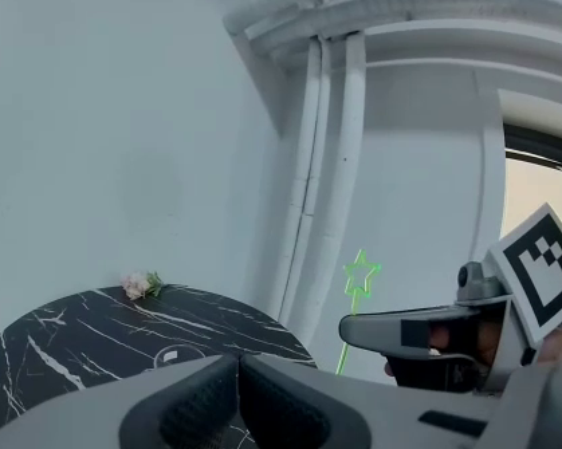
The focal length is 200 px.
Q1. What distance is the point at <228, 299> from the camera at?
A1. 75.1cm.

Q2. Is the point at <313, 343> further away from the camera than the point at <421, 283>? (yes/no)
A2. Yes.

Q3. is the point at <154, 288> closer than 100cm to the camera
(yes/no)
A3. Yes.

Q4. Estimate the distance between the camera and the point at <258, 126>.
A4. 115.9cm.

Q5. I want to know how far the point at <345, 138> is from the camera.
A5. 86.0cm.

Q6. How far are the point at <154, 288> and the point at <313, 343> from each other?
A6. 92.6cm.

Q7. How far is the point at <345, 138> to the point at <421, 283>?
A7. 73.2cm.

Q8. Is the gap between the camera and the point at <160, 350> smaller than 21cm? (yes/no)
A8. No.

